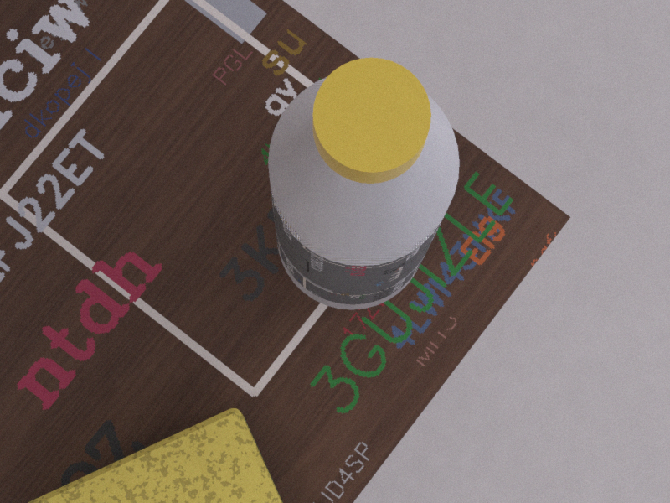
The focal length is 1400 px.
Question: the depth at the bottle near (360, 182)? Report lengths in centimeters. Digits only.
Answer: 36.4

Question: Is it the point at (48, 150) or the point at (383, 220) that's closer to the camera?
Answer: point at (383, 220)

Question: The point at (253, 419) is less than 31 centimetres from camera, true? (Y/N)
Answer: N.

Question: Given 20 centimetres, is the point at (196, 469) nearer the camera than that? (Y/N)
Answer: N.

